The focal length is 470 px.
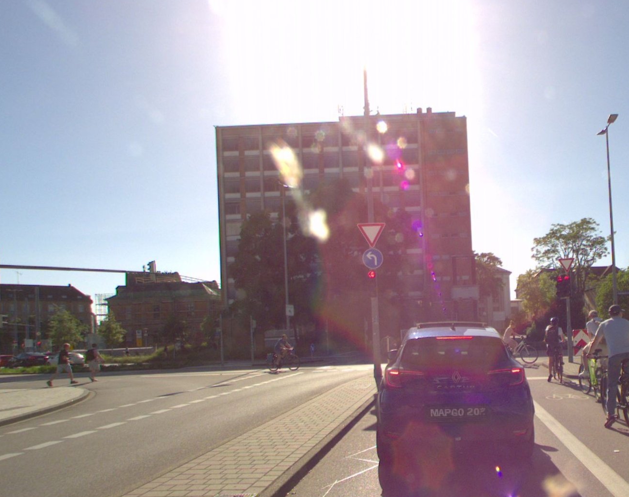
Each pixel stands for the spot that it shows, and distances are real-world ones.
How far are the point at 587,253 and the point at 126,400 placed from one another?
200 feet

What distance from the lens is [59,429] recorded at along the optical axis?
9.79 m

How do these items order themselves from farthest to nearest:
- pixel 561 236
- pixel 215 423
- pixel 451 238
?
pixel 451 238 > pixel 561 236 > pixel 215 423

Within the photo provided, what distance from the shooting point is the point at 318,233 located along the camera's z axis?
5299 centimetres

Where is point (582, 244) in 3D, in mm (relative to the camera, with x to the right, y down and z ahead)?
(35802, -1228, 57408)

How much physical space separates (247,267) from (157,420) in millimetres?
45873

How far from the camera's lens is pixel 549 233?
6137 cm

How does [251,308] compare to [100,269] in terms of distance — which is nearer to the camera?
[100,269]

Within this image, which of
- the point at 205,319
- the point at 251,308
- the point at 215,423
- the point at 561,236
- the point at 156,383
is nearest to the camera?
the point at 215,423

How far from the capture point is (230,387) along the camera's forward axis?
50.3 feet

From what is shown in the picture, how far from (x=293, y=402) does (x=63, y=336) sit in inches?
2745

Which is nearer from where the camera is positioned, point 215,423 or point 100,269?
point 215,423

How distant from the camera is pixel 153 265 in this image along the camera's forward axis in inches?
1219

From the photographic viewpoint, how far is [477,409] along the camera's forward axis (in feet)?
14.7

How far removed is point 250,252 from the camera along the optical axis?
56.3 meters

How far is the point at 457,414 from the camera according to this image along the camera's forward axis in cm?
454

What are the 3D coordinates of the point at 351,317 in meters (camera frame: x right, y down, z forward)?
(4.07, 7.34, 51.21)

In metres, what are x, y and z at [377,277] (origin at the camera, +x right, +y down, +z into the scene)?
(7.41, 3.18, 54.87)

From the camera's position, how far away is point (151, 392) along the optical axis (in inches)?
637

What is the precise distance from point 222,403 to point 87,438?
131 inches

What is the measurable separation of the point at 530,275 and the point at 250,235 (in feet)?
148

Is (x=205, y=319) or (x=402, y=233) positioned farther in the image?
(x=205, y=319)

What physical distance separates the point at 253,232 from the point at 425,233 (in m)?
34.3
